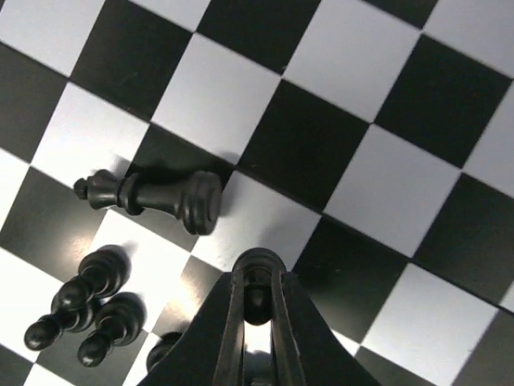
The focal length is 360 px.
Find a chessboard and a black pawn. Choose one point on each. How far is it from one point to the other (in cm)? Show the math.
Chessboard: at (358, 83), depth ≈ 11.2 cm
Black pawn: at (121, 316), depth ≈ 11.6 cm
Gap across the image ≈ 10.6 cm
Depth gap = 11.6 - 11.2 = 0.4 cm
Total distance = √(gap across the image² + depth gap²) = √(10.6² + 0.4²) = 10.6 cm
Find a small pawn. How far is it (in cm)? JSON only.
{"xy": [51, 326], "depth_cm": 10.5}
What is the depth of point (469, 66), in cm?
10.9
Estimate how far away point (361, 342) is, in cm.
11.8
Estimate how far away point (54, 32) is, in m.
0.120
